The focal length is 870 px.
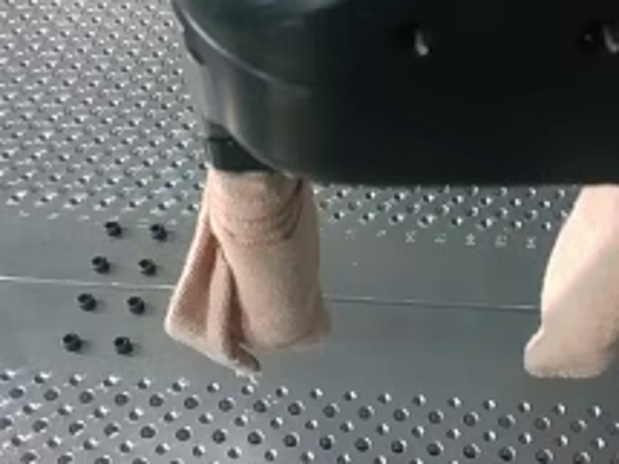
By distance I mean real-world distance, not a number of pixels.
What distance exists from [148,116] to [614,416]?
395mm

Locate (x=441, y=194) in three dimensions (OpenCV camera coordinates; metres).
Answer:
(0.091, -0.026, 0.600)

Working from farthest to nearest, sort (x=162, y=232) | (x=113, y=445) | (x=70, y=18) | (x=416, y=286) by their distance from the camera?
1. (x=70, y=18)
2. (x=162, y=232)
3. (x=416, y=286)
4. (x=113, y=445)

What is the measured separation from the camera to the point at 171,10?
29.71 inches

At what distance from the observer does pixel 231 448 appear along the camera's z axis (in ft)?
1.59

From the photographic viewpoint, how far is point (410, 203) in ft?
1.96

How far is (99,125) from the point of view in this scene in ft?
2.18

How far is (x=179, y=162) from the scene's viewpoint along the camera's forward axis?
0.63 metres

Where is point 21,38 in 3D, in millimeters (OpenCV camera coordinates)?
(-231, -155, 739)

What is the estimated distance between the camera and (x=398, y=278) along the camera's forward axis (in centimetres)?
55.3

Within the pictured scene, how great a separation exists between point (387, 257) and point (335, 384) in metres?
0.10

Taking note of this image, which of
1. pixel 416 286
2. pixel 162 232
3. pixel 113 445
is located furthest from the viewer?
pixel 162 232

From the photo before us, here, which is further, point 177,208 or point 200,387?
point 177,208

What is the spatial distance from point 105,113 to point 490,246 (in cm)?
30.5

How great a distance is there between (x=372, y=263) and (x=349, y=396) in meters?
0.10

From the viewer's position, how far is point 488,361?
0.51m

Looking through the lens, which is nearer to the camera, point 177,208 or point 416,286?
point 416,286

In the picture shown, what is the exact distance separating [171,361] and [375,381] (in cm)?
12.1

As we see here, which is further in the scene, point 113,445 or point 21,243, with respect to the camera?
point 21,243

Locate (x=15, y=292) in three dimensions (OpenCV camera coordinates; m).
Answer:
(-0.182, 0.038, 0.564)

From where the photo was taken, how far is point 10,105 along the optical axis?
2.244 ft

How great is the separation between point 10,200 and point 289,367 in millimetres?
239

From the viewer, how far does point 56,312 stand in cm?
55.2
